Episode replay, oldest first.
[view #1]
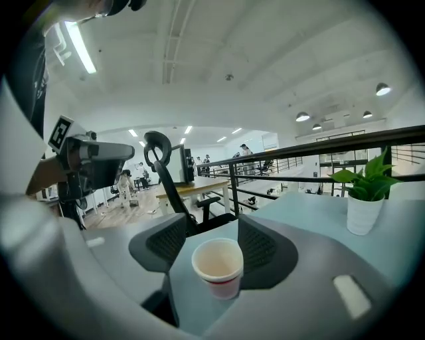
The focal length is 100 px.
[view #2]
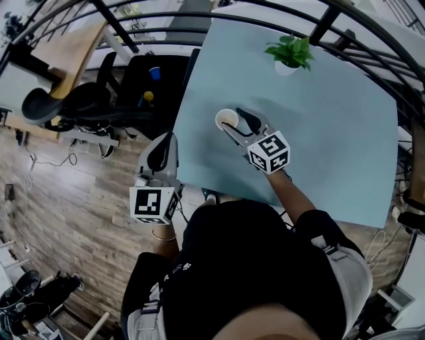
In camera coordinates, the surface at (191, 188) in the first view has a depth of 3.4 feet.
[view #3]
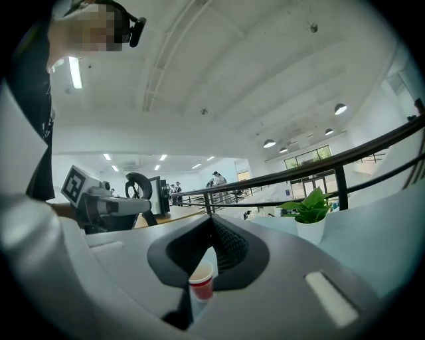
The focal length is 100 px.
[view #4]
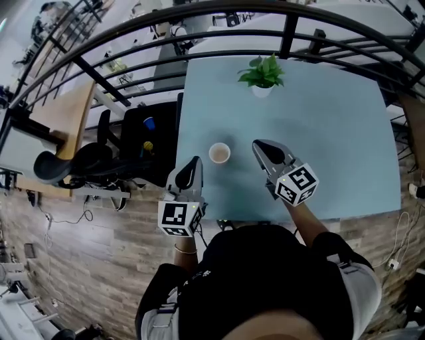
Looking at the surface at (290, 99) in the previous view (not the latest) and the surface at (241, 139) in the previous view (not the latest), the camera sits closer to the surface at (290, 99) in the previous view (not the latest).
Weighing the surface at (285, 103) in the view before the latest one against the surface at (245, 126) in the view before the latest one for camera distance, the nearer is the surface at (285, 103) in the view before the latest one.
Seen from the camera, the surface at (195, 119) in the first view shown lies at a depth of 9.1 feet.
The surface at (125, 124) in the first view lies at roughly 6.4 feet from the camera.
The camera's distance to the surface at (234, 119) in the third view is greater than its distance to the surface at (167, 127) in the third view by 4.1 feet.
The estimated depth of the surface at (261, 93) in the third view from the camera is 9.3 feet.
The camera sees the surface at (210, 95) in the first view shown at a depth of 9.3 feet.
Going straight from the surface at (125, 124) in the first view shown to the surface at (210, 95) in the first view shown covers 8.6 feet.
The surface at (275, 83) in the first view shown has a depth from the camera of 8.9 feet.
